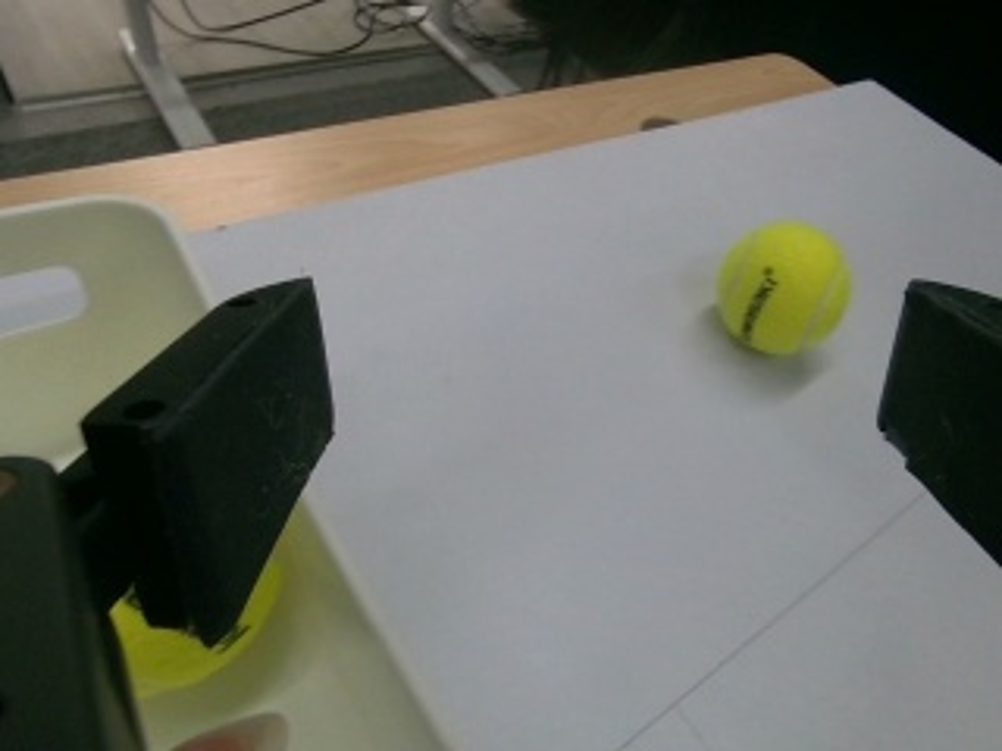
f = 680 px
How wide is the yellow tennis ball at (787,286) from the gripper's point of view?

6.2 cm.

